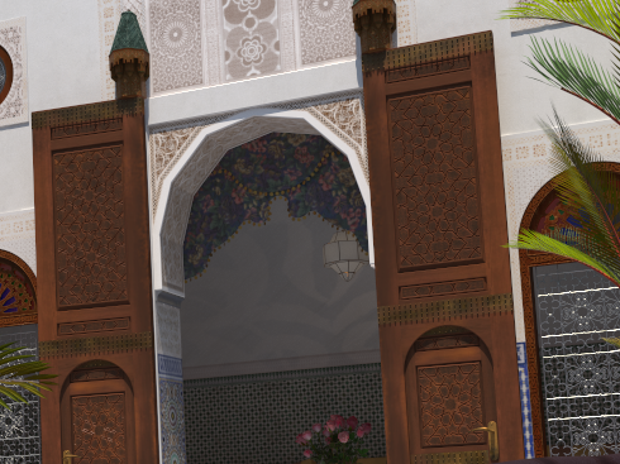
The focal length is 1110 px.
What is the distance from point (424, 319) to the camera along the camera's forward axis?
472 cm

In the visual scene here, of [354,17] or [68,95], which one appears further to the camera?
[68,95]

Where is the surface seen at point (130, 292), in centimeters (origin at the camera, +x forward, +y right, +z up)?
(517, -84, -28)

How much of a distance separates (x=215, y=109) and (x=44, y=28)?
108 centimetres

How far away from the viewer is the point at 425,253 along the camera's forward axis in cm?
478

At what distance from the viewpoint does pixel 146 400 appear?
16.5 ft

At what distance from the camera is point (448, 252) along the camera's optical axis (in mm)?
4748

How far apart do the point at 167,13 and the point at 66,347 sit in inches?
65.9

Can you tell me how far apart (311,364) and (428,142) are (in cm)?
279

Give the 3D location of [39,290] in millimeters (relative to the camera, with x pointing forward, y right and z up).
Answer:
(5274, -1295, -278)

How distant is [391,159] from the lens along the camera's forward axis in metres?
4.91

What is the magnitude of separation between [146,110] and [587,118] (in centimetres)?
204

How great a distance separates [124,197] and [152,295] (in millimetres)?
484

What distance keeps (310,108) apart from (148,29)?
95cm

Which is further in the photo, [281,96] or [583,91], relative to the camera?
[281,96]

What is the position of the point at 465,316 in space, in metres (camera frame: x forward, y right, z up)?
(4.67, 0.65, -0.36)

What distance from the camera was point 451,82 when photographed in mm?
4888

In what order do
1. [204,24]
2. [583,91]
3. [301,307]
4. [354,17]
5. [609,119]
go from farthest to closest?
[301,307], [204,24], [354,17], [609,119], [583,91]

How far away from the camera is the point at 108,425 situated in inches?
200

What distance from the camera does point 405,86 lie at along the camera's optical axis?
495 centimetres

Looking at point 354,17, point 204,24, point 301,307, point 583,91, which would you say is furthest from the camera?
point 301,307

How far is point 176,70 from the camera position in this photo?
212 inches

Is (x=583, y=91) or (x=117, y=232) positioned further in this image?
(x=117, y=232)
